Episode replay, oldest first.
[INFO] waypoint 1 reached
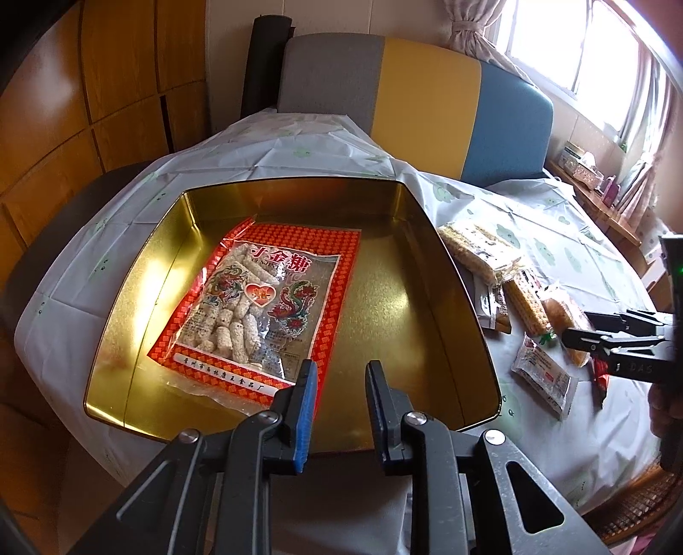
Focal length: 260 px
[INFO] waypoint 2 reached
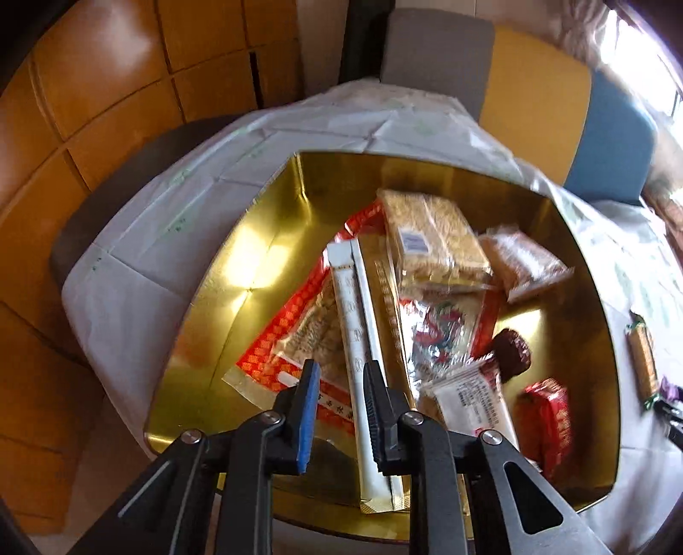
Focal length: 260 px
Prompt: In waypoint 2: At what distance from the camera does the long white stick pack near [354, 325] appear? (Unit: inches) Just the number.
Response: 5.8

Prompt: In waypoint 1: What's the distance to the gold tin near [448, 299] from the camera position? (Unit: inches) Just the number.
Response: 8.0

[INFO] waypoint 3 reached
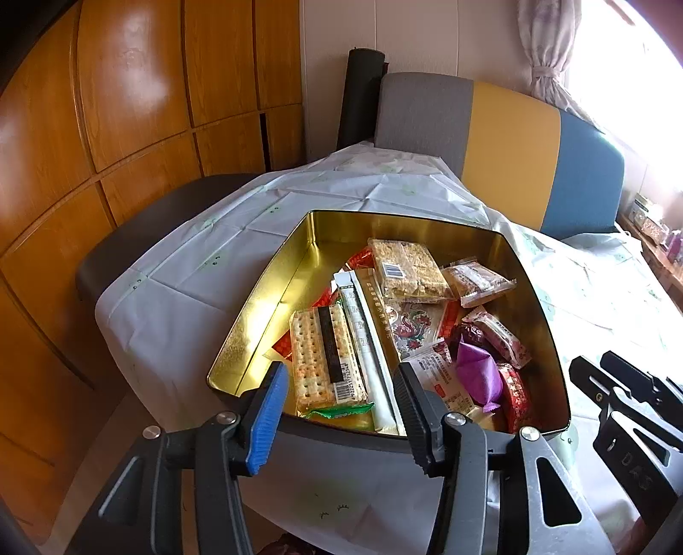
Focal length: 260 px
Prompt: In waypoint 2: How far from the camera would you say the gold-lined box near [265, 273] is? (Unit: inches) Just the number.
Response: 8.2

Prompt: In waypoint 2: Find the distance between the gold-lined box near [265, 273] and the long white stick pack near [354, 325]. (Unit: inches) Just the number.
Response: 3.9

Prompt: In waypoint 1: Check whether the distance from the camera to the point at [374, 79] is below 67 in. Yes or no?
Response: Yes

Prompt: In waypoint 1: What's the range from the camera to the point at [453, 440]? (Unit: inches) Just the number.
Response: 2.8

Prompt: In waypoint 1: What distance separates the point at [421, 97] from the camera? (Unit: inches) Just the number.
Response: 27.6

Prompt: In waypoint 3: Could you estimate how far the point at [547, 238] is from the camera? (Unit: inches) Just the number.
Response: 16.1

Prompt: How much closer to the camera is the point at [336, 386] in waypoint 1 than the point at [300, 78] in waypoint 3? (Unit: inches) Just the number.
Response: 33.7

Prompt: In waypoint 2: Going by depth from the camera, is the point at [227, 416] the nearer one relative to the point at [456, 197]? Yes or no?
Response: Yes

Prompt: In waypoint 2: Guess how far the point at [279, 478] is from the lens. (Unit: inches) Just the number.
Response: 4.9

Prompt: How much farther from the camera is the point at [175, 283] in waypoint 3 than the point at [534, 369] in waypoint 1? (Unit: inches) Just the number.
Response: 5.3

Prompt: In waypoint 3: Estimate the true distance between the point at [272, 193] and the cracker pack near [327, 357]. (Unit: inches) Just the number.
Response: 17.5

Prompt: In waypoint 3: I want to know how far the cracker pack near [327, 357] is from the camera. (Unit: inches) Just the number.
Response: 7.7

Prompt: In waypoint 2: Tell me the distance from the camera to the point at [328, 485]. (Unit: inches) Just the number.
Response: 4.8

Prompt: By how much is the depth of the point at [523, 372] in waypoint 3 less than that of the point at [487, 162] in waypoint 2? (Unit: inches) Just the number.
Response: 4.3

